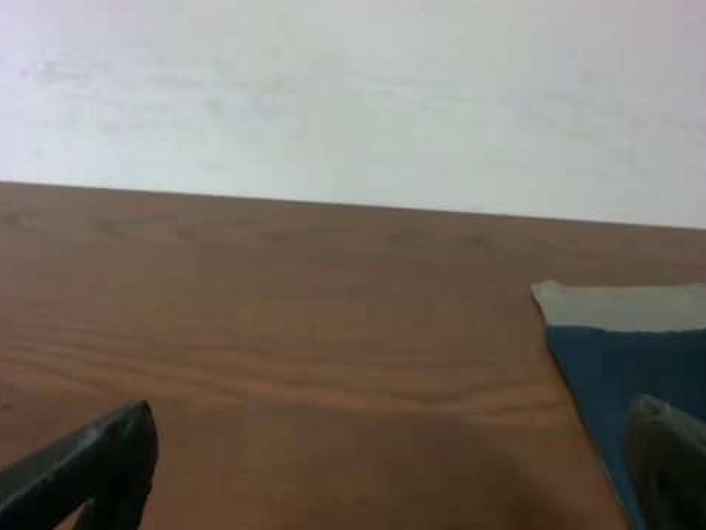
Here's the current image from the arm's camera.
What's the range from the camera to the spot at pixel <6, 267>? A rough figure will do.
It's roughly 48 cm from the lens.
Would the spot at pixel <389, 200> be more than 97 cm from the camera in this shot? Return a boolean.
False
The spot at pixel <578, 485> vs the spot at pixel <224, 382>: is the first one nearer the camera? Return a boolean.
True
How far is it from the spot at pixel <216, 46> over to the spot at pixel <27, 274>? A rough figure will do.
I'd say 31 cm.
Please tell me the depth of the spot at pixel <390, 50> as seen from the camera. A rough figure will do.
Maybe 53 cm.
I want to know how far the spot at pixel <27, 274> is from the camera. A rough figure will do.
Roughly 47 cm.
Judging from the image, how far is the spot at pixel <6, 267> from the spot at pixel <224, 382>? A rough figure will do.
Approximately 28 cm.
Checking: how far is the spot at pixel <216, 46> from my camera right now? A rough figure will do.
Its depth is about 55 cm.
